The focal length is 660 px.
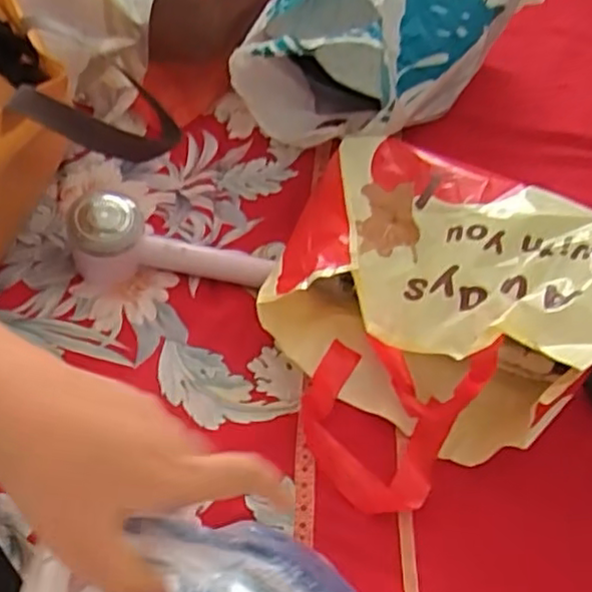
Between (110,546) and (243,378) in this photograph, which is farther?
(243,378)

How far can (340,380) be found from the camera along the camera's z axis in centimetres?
63.9

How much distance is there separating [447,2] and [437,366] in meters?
0.417

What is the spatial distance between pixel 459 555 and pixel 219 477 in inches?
13.76

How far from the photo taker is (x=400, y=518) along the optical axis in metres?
0.571

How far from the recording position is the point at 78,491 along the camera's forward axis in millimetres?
271

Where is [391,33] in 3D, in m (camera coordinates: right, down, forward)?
(0.098, -0.274, 0.724)

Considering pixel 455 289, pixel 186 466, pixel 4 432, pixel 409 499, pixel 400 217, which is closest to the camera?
pixel 4 432

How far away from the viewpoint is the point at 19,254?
0.682 meters

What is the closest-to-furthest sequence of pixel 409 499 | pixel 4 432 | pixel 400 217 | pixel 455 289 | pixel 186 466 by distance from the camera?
pixel 4 432 → pixel 186 466 → pixel 409 499 → pixel 455 289 → pixel 400 217

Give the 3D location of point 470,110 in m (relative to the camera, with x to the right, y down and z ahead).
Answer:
(0.218, -0.233, 0.877)

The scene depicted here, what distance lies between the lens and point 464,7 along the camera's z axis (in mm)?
786

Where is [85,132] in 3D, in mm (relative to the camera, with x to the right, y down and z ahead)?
(-162, -125, 504)

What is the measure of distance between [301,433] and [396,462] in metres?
0.089

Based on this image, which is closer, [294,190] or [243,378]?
[243,378]

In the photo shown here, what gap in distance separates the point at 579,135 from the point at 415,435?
1.465 feet

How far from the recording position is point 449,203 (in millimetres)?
671

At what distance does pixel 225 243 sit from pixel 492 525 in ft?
1.277

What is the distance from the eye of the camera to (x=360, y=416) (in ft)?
2.044

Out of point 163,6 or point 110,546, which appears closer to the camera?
point 110,546

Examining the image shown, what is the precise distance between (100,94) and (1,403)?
607 millimetres

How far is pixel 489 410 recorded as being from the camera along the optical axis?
63.8 centimetres

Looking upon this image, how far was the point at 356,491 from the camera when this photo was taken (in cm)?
57.6
